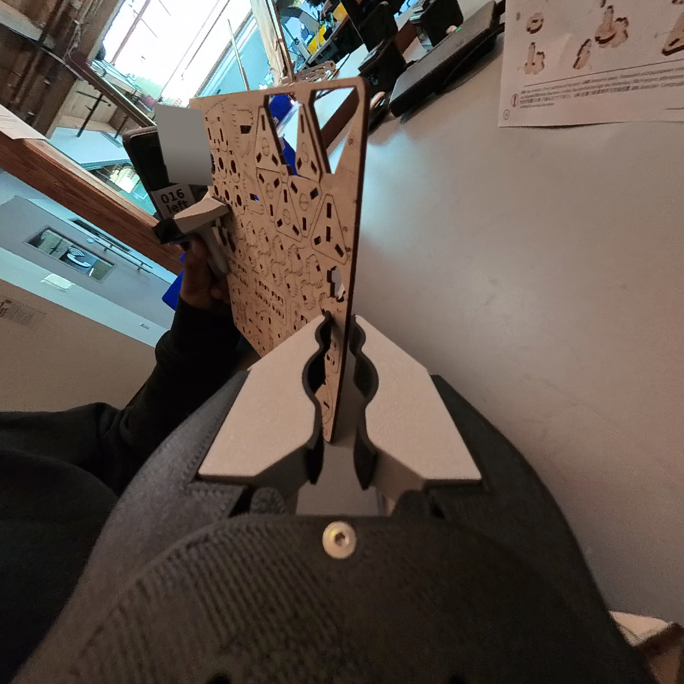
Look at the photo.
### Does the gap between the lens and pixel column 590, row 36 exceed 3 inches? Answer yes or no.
yes

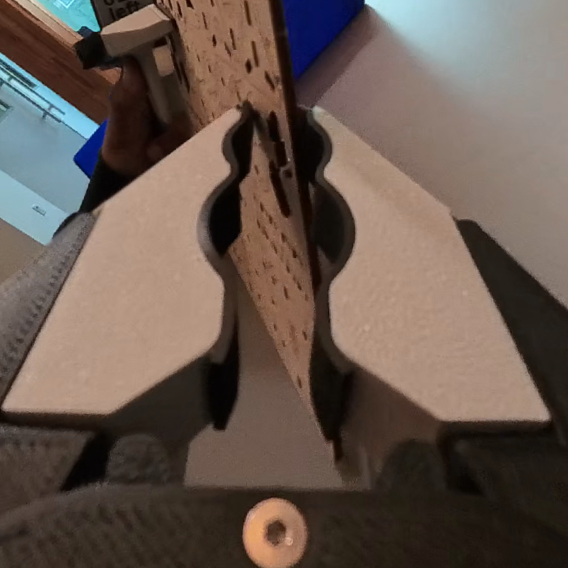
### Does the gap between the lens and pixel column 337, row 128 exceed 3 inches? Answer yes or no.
yes

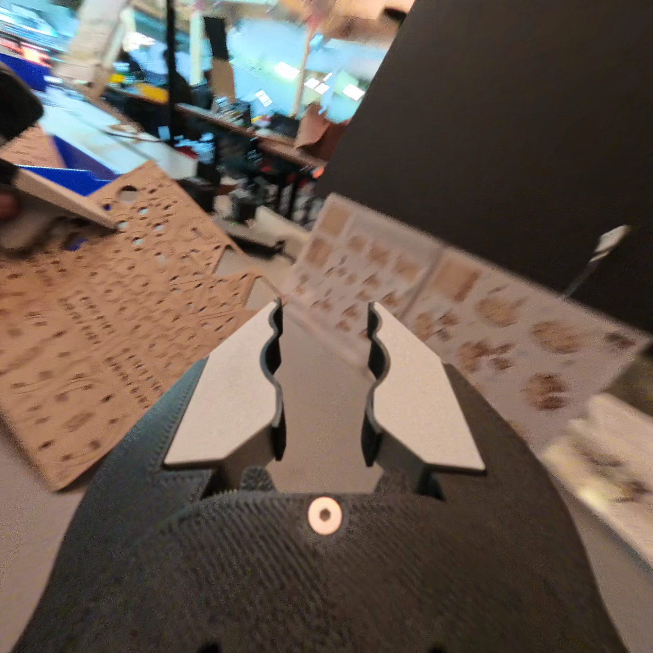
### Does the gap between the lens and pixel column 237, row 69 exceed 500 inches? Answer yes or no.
no

